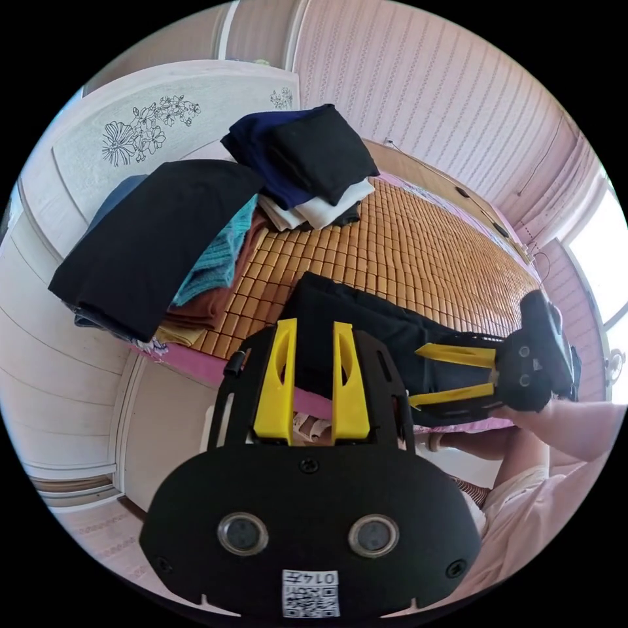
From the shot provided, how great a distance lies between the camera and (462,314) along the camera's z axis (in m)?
0.390

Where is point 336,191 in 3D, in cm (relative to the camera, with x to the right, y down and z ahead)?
(4.2, -25.1, 30.9)

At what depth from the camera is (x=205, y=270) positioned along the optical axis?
0.212 m

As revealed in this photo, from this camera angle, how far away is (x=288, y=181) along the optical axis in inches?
11.37

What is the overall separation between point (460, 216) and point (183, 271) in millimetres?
1144

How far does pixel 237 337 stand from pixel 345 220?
1.261ft

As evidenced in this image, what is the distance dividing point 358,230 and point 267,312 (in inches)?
12.94

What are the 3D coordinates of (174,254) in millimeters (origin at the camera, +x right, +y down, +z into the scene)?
(-137, -64, 142)

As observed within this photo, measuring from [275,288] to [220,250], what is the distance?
0.489ft

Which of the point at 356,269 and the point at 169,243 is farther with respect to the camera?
the point at 356,269

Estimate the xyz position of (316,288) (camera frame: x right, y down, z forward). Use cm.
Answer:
(0.3, -5.7, 32.6)

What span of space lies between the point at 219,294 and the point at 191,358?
0.141 m

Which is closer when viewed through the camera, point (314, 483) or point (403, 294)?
point (314, 483)

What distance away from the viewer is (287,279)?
354 mm

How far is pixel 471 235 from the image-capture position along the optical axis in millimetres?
618

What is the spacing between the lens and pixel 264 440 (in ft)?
0.197

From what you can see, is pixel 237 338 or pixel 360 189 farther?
pixel 360 189

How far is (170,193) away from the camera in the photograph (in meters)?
0.152

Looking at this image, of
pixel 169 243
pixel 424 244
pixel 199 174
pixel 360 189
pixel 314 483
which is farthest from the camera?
pixel 424 244

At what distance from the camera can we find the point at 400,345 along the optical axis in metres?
0.294

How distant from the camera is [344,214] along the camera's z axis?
408 millimetres

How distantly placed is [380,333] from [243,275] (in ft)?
0.915

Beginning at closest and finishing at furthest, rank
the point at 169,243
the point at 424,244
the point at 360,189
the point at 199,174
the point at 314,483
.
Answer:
the point at 314,483 < the point at 169,243 < the point at 199,174 < the point at 360,189 < the point at 424,244
